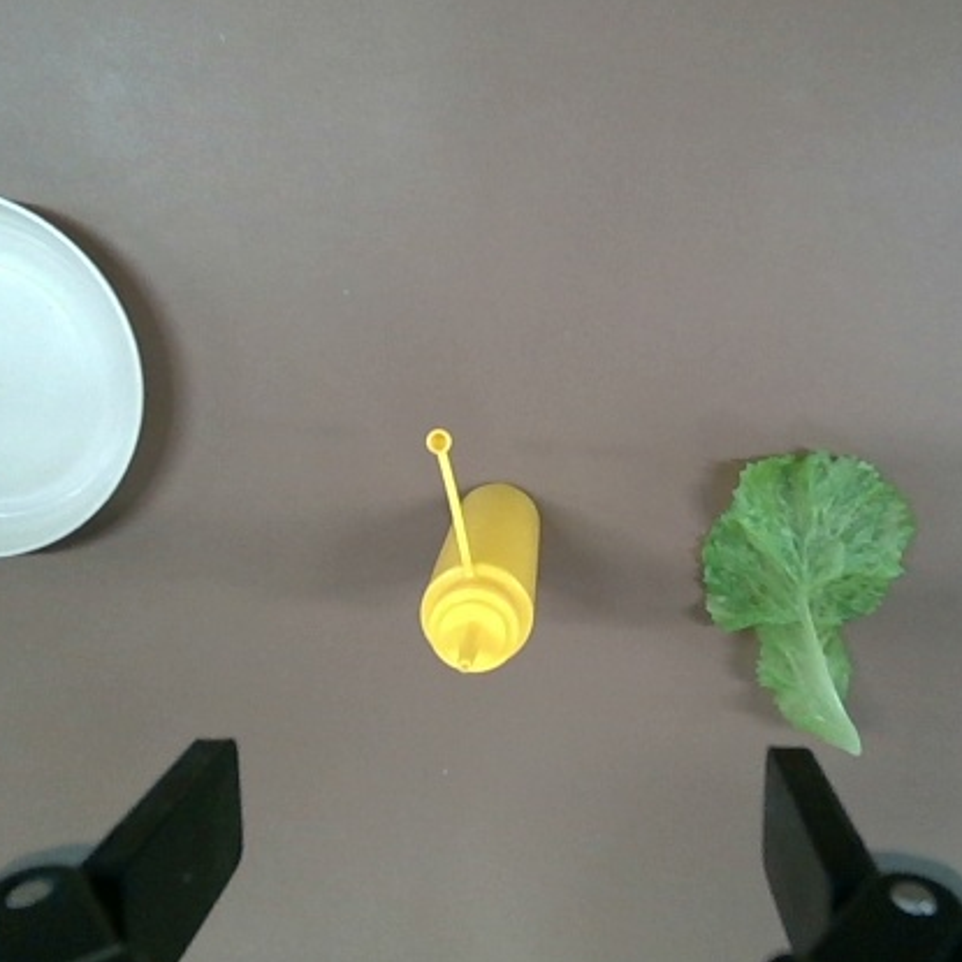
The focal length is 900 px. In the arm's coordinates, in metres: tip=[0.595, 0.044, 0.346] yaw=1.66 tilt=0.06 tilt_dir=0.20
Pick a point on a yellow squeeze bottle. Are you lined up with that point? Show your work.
Yellow squeeze bottle: pixel (483, 585)
Going straight down, the gripper lands at: (540, 440)
Error right in the image ~ -0.022 m
Error up in the image ~ -0.036 m
Image right, in the arm's axes = (cos(yaw), sin(yaw)) = (cos(1.66), sin(1.66)) = (-0.089, 0.996)
Image up, in the arm's axes = (-sin(yaw), cos(yaw)) = (-0.996, -0.089)
Move = error right * image right + error up * image up = -0.022 * (-0.089, 0.996) + (-0.036) * (-0.996, -0.089) = (0.038, -0.019) m
Goal = tip + move = (0.595, 0.044) + (0.038, -0.019) = (0.633, 0.025) m
Distance to move = sqrt(0.038**2 + (-0.019)**2) = 0.042 m
Lined up (within 0.02 m)? 0.042 >= 0.02, so no
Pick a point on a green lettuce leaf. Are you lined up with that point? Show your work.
Green lettuce leaf: pixel (803, 557)
Going straight down, the gripper lands at: (540, 440)
Error right in the image ~ 0.146 m
Error up in the image ~ -0.064 m
Image right, in the arm's axes = (cos(yaw), sin(yaw)) = (cos(1.66), sin(1.66)) = (-0.089, 0.996)
Image up, in the arm's axes = (-sin(yaw), cos(yaw)) = (-0.996, -0.089)
Move = error right * image right + error up * image up = 0.146 * (-0.089, 0.996) + (-0.064) * (-0.996, -0.089) = (0.051, 0.151) m
Goal = tip + move = (0.595, 0.044) + (0.051, 0.151) = (0.646, 0.195) m
Distance to move = sqrt(0.051**2 + 0.151**2) = 0.159 m
Lined up (within 0.02 m)? 0.159 >= 0.02, so no
